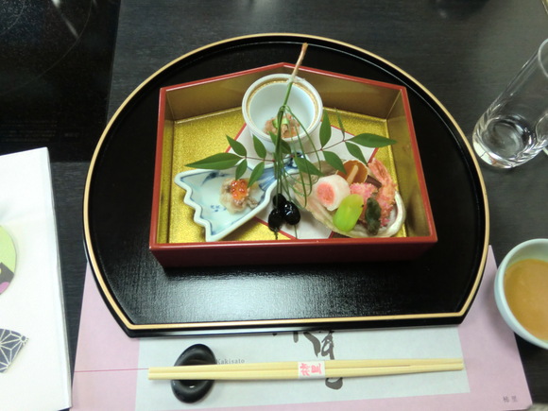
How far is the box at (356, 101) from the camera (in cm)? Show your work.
Opposite edges: (153, 171), (424, 171)
Physical size ≈ 23.5 cm
Size in pixels = 424 - 153 = 271 px
Focal length ≈ 410 px
Depth = focal length * physical size / size in pixels = 410 * 23.5 / 271 = 35.6 cm
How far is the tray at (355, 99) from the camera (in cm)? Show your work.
Opposite edges: (154, 165), (422, 165)
Physical size ≈ 23.3 cm
Size in pixels = 422 - 154 = 268 px
Depth = focal length * physical size / size in pixels = 410 * 23.3 / 268 = 35.6 cm
